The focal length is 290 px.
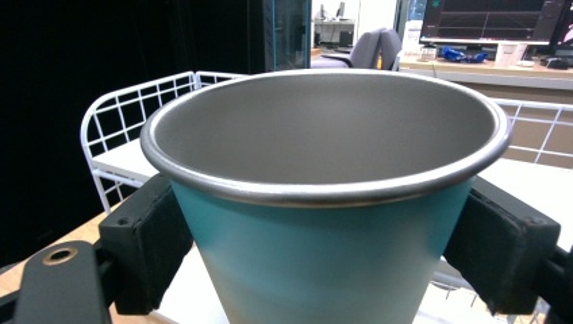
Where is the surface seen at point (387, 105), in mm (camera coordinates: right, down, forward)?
(36, -20, 103)

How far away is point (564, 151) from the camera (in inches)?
50.52

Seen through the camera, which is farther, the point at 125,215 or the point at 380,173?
the point at 380,173

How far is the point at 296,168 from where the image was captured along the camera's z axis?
12.7cm

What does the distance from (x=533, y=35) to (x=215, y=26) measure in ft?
5.085

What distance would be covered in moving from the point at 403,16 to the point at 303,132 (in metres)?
4.424

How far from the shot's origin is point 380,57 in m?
3.217

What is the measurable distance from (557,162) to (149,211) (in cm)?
176.9

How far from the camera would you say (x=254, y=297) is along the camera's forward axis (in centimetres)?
6.4

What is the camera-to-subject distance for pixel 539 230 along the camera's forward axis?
0.208 feet

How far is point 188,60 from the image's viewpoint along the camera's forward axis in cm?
138.4

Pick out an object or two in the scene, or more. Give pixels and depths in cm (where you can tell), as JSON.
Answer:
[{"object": "cup", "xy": [325, 230], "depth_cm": 4.8}, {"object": "basket", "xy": [123, 128]}]

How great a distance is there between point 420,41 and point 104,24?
1.539m

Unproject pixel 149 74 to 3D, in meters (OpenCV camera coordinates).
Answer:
(-0.613, -0.390, 1.312)

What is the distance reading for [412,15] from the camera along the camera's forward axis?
367.0cm

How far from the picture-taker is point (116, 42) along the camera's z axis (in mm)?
1139

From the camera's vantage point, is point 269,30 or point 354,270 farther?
point 269,30

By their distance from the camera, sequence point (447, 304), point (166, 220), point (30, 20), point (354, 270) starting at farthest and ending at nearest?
1. point (30, 20)
2. point (447, 304)
3. point (166, 220)
4. point (354, 270)
